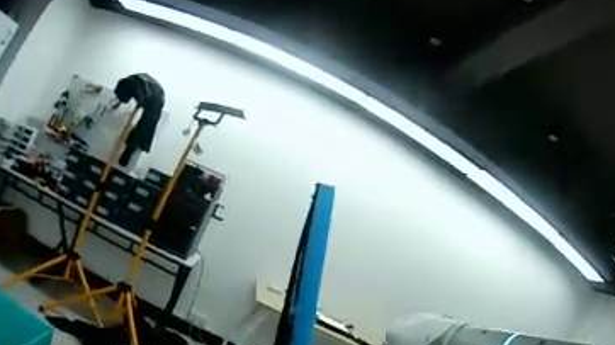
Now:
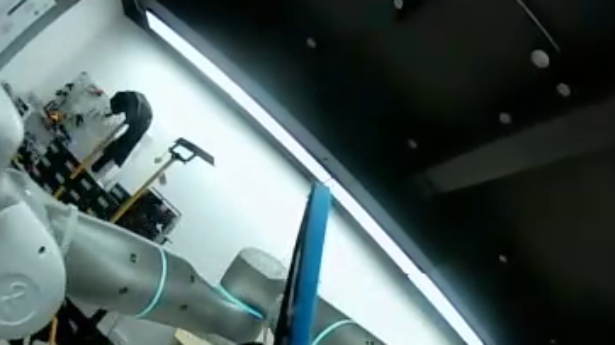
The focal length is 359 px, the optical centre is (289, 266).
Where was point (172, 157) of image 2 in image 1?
[199, 124]
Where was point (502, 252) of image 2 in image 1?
[551, 132]
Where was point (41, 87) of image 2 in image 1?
[37, 106]
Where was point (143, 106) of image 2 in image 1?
[151, 84]
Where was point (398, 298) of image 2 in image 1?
[463, 199]
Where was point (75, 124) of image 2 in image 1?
[86, 127]
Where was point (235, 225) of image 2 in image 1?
[283, 168]
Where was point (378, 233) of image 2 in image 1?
[428, 139]
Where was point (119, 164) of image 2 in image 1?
[146, 148]
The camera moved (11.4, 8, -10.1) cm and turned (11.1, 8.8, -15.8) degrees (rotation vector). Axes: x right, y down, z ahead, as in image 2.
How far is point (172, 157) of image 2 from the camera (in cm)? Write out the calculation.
In image 1: (199, 124)
Lens distortion: too large to triangulate
Estimated depth ~ 224.2 cm
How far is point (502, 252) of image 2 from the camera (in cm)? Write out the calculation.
In image 1: (551, 132)
Lens distortion: too large to triangulate
Estimated depth ~ 316.6 cm
